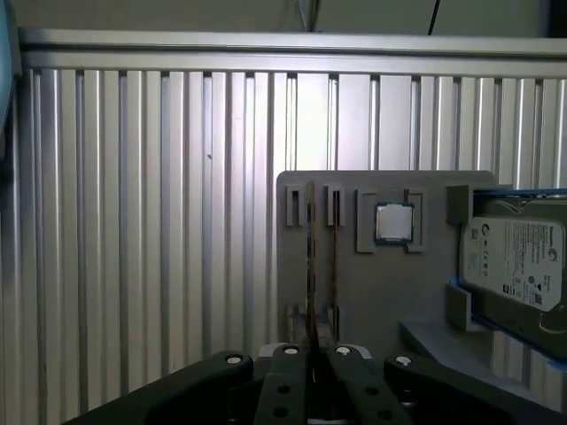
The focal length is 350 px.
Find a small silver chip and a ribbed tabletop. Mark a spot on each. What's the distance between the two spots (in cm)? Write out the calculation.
Small silver chip: pixel (392, 223), depth ~ 31.2 cm
Ribbed tabletop: pixel (134, 221), depth ~ 33.1 cm
Gap across the image ~ 23.9 cm
Depth gap = 33.1 - 31.2 = 1.9 cm
Total distance = sqrt(gap across the image**2 + depth gap**2) = sqrt(23.9**2 + 1.9**2) = 24.0 cm
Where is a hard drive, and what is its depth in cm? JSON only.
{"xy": [519, 260], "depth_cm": 24.2}
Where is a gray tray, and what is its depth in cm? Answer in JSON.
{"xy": [390, 302], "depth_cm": 32.7}
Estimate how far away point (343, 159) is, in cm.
33.0
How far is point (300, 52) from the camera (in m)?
0.33
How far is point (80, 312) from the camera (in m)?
0.34
